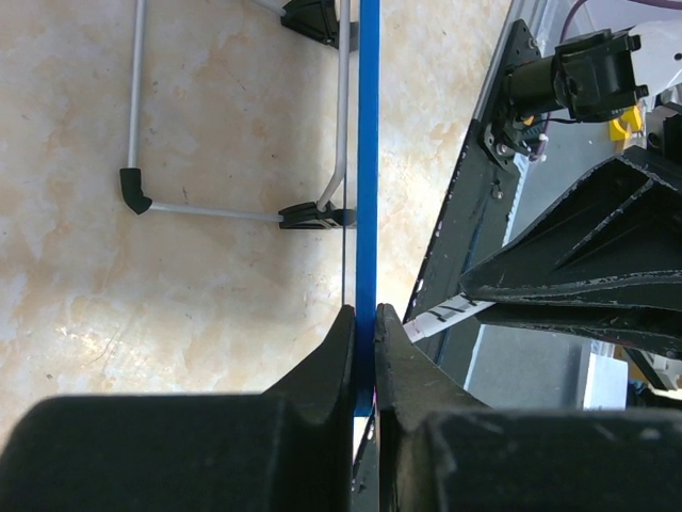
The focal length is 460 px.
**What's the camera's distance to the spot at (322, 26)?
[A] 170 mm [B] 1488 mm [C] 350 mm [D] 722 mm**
C

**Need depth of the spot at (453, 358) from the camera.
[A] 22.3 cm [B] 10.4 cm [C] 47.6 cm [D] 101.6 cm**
C

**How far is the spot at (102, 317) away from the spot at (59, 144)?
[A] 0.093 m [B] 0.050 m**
A

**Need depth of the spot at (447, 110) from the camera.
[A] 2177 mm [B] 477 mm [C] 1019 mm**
B

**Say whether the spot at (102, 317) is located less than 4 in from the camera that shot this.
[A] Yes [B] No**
B

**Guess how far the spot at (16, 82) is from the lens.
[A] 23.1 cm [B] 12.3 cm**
A

